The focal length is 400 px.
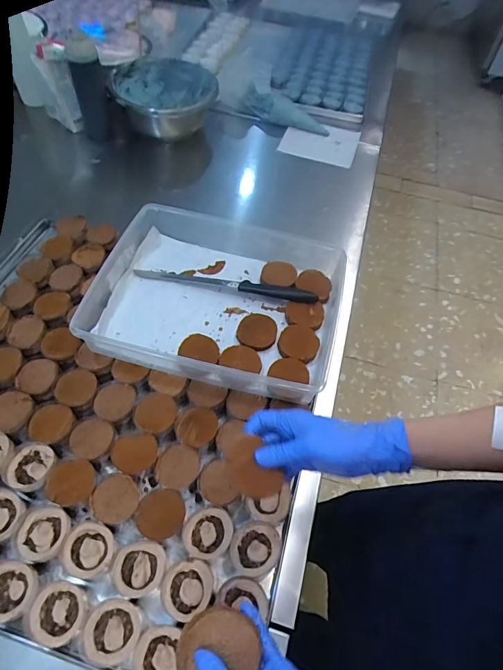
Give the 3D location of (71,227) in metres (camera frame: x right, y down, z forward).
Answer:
(-0.332, -0.198, 0.732)

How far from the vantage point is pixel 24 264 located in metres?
0.68

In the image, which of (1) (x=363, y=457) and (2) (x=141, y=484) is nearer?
(1) (x=363, y=457)

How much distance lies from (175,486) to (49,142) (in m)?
0.99

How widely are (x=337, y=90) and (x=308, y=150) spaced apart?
1.208 feet

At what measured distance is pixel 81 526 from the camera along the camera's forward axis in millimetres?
469

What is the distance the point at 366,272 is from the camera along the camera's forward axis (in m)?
1.83

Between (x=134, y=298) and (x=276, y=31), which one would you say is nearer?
(x=134, y=298)

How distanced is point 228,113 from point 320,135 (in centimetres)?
26.0

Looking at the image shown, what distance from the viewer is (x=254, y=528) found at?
48.5 centimetres

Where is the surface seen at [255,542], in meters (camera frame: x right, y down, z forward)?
(0.005, 0.250, 0.477)

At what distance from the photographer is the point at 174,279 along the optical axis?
666 mm

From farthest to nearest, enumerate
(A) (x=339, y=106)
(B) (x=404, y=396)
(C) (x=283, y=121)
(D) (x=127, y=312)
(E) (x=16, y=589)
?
(B) (x=404, y=396)
(A) (x=339, y=106)
(C) (x=283, y=121)
(D) (x=127, y=312)
(E) (x=16, y=589)

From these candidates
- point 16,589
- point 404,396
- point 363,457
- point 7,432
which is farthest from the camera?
point 404,396

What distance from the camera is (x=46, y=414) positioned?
0.54 meters

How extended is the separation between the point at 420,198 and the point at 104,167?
1.81 meters

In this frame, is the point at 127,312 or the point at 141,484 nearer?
the point at 141,484

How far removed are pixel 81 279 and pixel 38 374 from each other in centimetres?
18.5

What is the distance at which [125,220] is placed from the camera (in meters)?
1.18

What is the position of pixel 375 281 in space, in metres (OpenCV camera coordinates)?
(0.564, -0.245, 1.815)

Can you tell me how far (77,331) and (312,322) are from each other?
341 mm

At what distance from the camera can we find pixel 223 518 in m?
0.49

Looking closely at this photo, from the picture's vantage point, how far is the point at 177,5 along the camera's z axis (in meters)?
1.53
